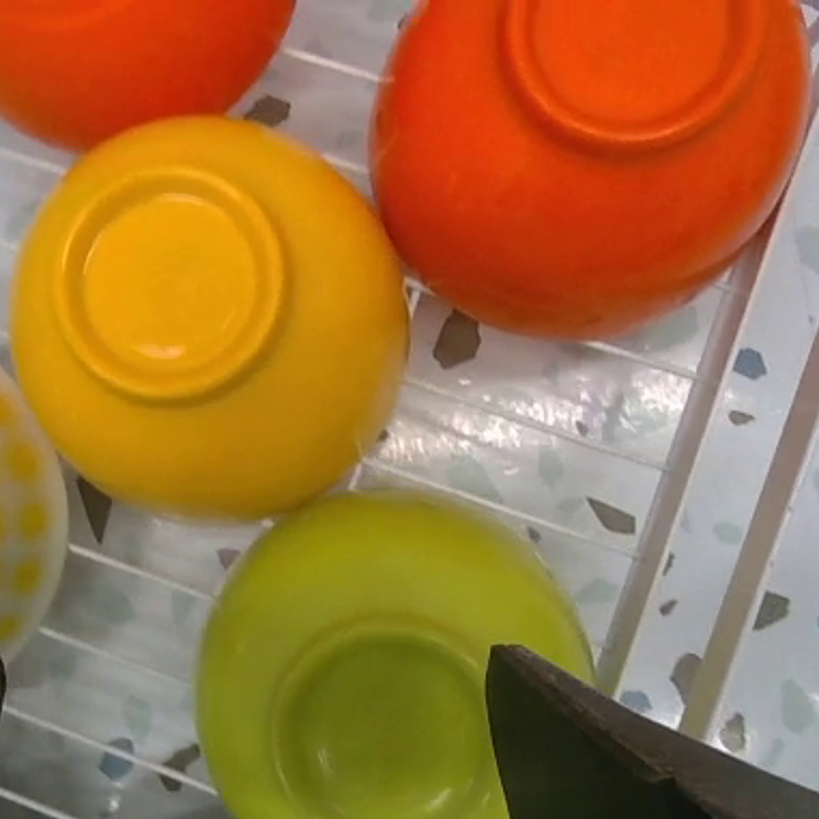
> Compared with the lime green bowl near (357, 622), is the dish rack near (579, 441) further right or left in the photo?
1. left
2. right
2
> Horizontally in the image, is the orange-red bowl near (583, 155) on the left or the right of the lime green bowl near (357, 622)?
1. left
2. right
2
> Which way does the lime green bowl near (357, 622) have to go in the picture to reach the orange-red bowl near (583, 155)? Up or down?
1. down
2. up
2
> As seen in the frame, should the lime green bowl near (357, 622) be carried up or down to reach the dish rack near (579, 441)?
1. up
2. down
1
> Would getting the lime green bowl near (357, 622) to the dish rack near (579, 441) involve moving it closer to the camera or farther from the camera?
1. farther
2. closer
1
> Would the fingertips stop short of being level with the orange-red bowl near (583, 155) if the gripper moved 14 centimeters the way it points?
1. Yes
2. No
2
